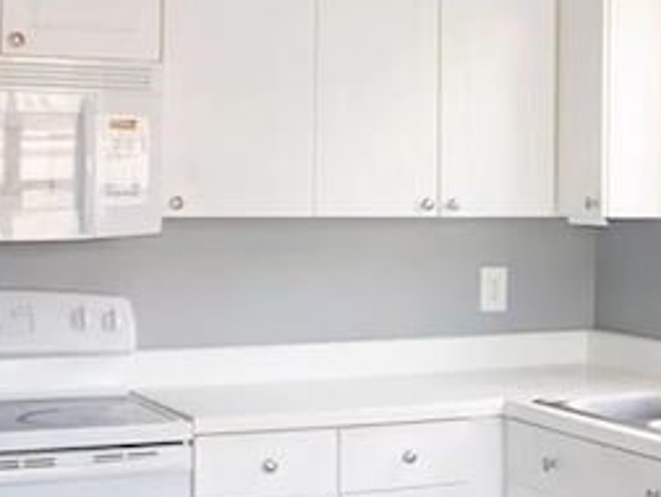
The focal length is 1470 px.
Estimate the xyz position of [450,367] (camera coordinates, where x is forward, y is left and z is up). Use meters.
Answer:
(4.31, -0.35, -0.35)

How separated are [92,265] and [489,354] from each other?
3.92 feet

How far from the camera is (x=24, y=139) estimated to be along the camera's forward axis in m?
3.61

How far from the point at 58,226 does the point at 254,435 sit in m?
0.69

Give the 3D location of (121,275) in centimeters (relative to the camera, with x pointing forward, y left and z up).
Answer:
(399, 54, -7)

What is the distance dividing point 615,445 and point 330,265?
4.00 feet

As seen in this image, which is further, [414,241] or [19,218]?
[414,241]

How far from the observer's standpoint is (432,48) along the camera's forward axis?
13.0 feet

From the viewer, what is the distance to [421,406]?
3634 mm

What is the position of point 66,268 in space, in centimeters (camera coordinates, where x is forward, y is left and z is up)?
(393, 68, -5)

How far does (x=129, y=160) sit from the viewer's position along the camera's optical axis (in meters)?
3.68

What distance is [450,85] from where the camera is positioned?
3.99 meters

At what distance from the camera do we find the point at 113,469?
3.36m

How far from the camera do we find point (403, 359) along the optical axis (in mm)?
4258

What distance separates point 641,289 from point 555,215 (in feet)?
1.28

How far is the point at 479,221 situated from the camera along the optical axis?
4369 mm

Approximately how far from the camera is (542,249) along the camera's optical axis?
14.6ft

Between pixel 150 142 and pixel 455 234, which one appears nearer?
pixel 150 142

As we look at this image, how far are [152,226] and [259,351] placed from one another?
0.58 metres

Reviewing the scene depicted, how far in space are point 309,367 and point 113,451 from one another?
903 mm
